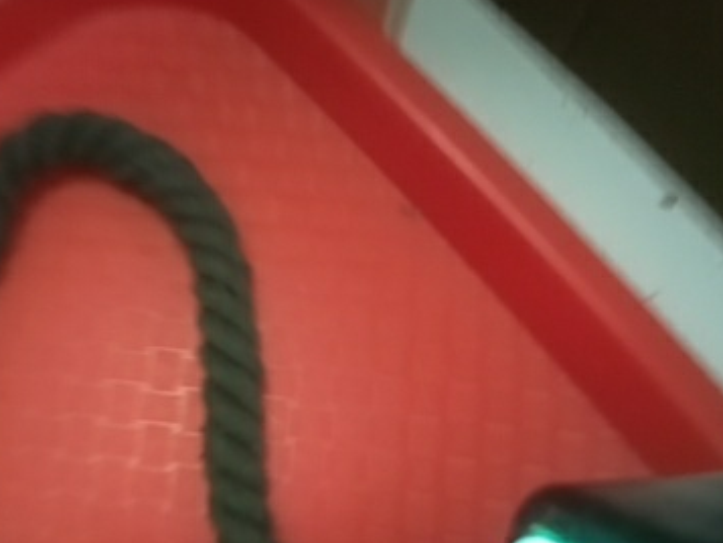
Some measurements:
Input: Does point (598, 177) sit beyond the 10 in mark from the camera? Reply YES or NO.
Output: NO
Input: Find the depth of point (27, 17). [inches]
Output: 6.6 in
Input: What is the distance between point (420, 238) and point (27, 17), measured point to point, in inches?
Output: 4.6 in
Input: What's the spatial distance between point (37, 100) and point (476, 503), in inches?
Output: 5.8 in
Input: Looking at this photo, what's the depth of point (37, 100), in inches?
Output: 6.6 in
